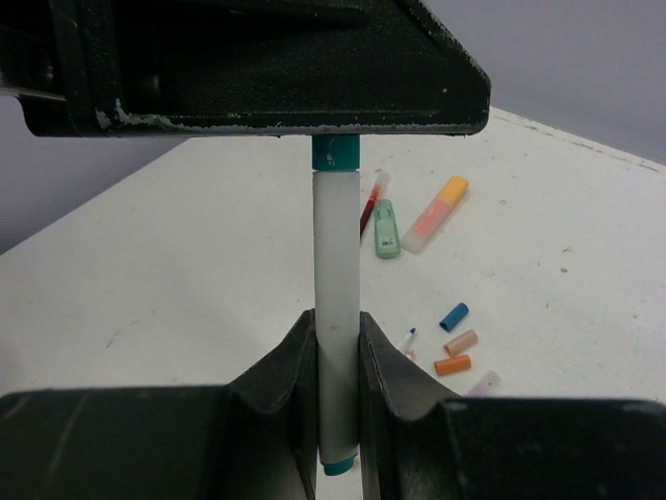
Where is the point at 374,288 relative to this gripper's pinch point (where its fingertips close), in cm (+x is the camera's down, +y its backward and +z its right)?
(1.5, -27.9, 3.6)

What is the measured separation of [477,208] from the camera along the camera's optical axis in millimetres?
475

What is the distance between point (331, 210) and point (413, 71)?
0.038 meters

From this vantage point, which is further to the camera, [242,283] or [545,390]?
[242,283]

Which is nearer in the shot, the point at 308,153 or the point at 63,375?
the point at 63,375

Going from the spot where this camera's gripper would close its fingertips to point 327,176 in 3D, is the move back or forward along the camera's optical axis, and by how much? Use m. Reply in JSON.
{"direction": "back", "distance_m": 0.047}

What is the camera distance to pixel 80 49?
0.215 ft

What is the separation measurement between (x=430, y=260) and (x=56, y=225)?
1.718ft

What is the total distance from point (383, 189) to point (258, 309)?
0.217 m

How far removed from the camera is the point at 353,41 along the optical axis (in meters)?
0.083

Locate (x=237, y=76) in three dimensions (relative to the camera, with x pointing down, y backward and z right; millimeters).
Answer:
(-36, -81, -21)

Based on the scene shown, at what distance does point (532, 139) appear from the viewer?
53.6 cm

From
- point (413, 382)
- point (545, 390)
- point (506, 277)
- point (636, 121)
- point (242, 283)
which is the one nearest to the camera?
point (413, 382)

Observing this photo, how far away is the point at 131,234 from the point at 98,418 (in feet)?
1.873

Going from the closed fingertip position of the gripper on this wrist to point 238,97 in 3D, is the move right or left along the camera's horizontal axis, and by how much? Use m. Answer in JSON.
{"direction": "left", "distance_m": 0.019}

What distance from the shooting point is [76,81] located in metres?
0.067

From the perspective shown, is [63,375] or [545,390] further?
[63,375]

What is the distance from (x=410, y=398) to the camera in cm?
7.6

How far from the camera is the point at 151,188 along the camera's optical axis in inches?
23.49

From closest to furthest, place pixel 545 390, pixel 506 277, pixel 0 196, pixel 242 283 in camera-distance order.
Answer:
pixel 545 390
pixel 506 277
pixel 242 283
pixel 0 196

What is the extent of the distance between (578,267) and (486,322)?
0.115 m

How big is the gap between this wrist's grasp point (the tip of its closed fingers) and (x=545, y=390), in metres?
0.272

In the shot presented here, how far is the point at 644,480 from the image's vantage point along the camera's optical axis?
0.030 m

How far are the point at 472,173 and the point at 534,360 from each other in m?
0.251

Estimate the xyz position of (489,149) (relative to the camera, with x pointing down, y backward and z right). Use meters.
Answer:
(-0.141, -0.537, 0.195)

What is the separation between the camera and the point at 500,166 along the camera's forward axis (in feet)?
1.686

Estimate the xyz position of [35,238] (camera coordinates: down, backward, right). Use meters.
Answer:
(-0.026, -0.570, -0.430)
